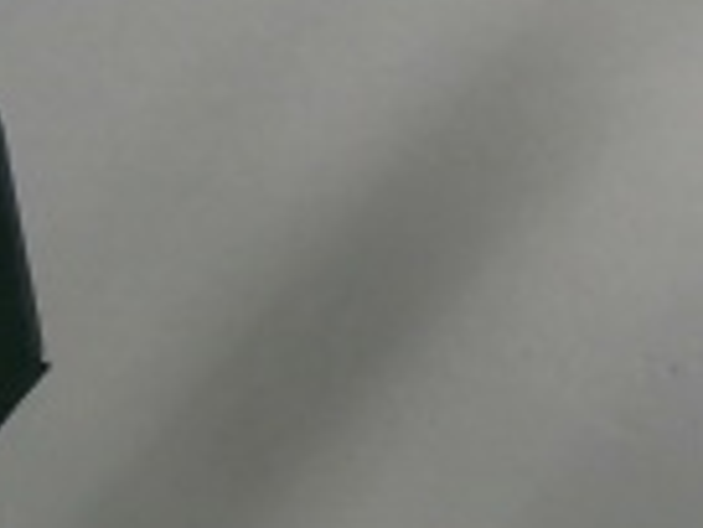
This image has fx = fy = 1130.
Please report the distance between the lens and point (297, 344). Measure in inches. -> 6.7in.
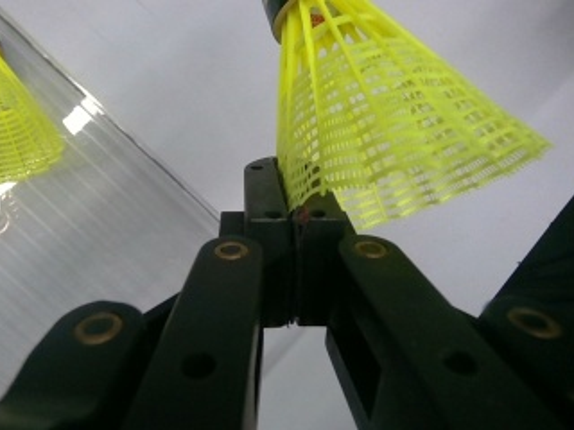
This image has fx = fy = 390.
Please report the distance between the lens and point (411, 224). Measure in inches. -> 9.9in.
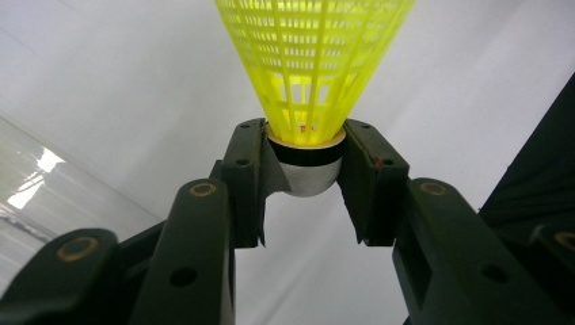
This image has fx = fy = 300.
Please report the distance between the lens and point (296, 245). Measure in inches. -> 7.3in.
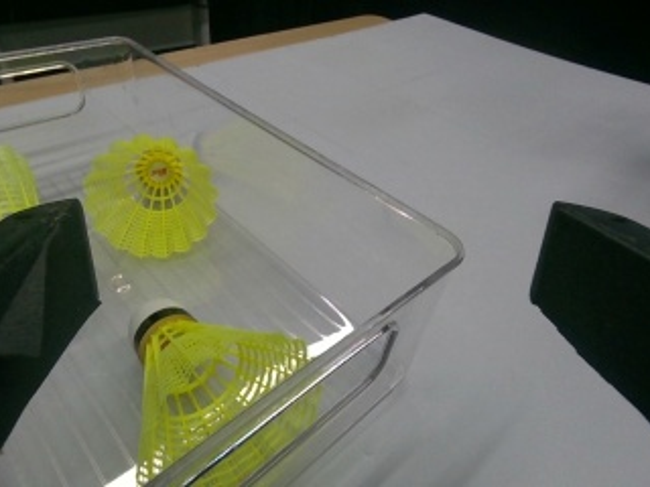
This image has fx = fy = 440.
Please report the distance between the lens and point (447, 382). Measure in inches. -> 7.9in.
